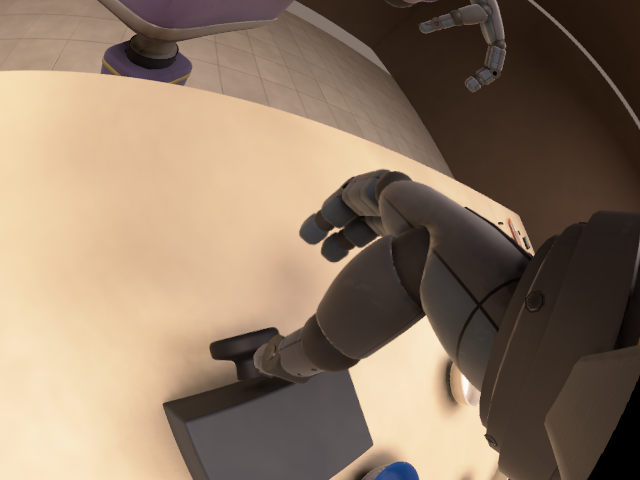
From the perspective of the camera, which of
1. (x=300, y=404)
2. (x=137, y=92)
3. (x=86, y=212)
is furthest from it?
(x=137, y=92)

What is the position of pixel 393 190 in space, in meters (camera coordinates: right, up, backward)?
(0.027, 0.018, -0.099)

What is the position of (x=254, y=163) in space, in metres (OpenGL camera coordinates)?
(-0.076, 0.088, -0.306)

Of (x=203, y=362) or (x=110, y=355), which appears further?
(x=203, y=362)

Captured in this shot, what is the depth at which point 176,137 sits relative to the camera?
0.813ft

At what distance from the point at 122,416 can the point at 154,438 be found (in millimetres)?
27

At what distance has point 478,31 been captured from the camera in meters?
3.94

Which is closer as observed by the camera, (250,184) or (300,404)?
(300,404)

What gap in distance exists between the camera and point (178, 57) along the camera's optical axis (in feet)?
1.72

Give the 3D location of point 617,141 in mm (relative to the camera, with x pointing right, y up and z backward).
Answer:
(4892, 1620, -2420)

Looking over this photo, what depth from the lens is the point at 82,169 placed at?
17.0 centimetres

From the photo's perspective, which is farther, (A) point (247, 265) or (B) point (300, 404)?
(A) point (247, 265)

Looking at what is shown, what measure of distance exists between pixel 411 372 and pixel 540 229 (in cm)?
494.2

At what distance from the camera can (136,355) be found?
0.15 m

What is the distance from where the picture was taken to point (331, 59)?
340.0 centimetres

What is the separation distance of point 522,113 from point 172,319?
5.64 meters

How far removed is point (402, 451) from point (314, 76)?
3225mm

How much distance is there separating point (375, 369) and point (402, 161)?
488 mm

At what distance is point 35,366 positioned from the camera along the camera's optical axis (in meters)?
0.10

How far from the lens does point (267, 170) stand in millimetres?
315

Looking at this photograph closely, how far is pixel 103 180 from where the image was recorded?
18.1 cm

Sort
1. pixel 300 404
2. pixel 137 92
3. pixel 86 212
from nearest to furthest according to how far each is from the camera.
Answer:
pixel 300 404 < pixel 86 212 < pixel 137 92

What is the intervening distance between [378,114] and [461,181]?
2.35m
